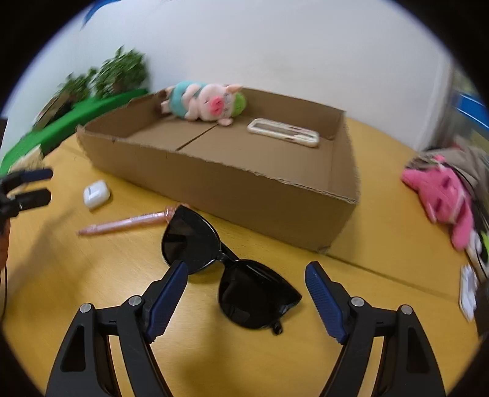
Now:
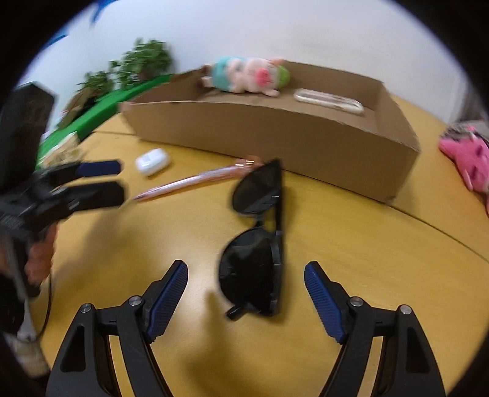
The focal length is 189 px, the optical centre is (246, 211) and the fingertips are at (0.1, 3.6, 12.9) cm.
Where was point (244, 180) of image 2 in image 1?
[170, 229]
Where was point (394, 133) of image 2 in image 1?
[339, 175]
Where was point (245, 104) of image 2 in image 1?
[174, 151]
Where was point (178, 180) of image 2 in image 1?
[113, 222]
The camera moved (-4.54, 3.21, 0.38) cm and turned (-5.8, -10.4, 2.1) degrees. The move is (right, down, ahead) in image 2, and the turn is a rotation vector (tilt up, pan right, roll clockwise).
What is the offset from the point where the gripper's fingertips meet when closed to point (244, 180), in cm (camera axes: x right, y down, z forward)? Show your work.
Same point in image 1: (170, 229)
Lens distortion: too large to triangulate
Estimated depth ~ 17.4 cm
Right of the camera = (x - centre x) * depth / focal length = (244 - 246) * 17.4 / 189 = -0.2 cm
Down from the camera = (y - centre y) * depth / focal length = (180 - 211) * 17.4 / 189 = -2.9 cm
Offset = (right, down, depth) - fingertips = (-0.2, -2.9, 17.4) - (0.1, 3.6, 12.9) = (-0.3, -6.5, 4.5) cm
Between the fingers? no
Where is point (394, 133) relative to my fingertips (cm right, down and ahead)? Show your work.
Same point in image 1: (339, 175)
Lens distortion: too large to triangulate
Estimated depth ~ 17.2 cm
Right of the camera ~ 19.3 cm
Down from the camera ~ -10.1 cm
Offset = (right, down, depth) - fingertips = (19.3, -10.1, 17.2) - (0.1, 3.6, 12.9) = (19.2, -13.7, 4.3) cm
Between the fingers? no
